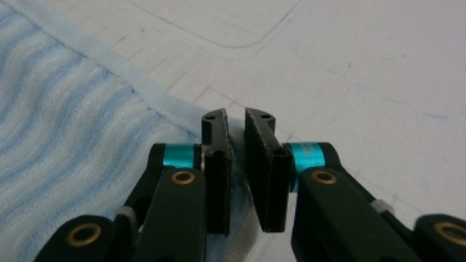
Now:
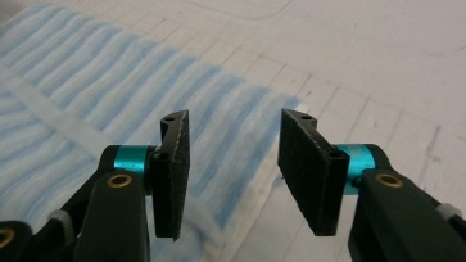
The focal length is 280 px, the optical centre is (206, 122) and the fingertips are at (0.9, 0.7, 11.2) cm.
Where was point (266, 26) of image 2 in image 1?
[244, 59]
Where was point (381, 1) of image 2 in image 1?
[381, 36]
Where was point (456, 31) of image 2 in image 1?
[462, 86]
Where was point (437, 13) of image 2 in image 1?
[442, 59]
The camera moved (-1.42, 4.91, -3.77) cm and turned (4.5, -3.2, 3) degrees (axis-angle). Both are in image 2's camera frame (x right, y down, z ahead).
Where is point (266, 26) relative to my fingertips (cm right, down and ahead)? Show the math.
In image 1: (244, 59)
Lens distortion: small
Corrected for the turn = (244, 59) rotated by (-4.5, 3.2, -3) degrees = (257, 79)
Disparity in y = 79 - 26 = 53 px
Pixels from centre = 79 - 122 = -43 px
Depth = (focal length * move down - pixels from centre * move ahead) / disparity = (280 * 4.91 - (-43) * (-3.77)) / 53 = (1374.8 - 162.11) / 53 = 1212.69 / 53 = 22.9 cm
Right of the camera = (x - centre x) * depth / focal length = (266 - 206) * 22.9 / 280 = 4.9 cm
Down from the camera = (y - centre y) * depth / focal length = (26 - 122) * 22.9 / 280 = -7.9 cm
From the fingertips = (right, down, depth) - fingertips = (4.9, -7.9, 22.9) - (0.9, 0.7, 11.2) = (4.0, -8.6, 11.7) cm
Is that point where the fingertips would close? no
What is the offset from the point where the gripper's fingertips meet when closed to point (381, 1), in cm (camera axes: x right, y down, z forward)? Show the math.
In image 1: (381, 36)
Lens distortion: small
Corrected for the turn = (381, 36) rotated by (-4.5, 3.2, -3) degrees = (395, 47)
Disparity in y = 47 - 1 = 46 px
Pixels from centre = 47 - 122 = -75 px
Depth = (focal length * move down - pixels from centre * move ahead) / disparity = (280 * 4.91 - (-75) * (-3.77)) / 46 = (1374.8 - 282.75) / 46 = 1092.05 / 46 = 23.7 cm
Right of the camera ~ 15.0 cm
Down from the camera ~ -10.4 cm
From the fingertips = (right, down, depth) - fingertips = (15.0, -10.4, 23.7) - (0.9, 0.7, 11.2) = (14.1, -11.1, 12.5) cm
Is that point where the fingertips would close? no
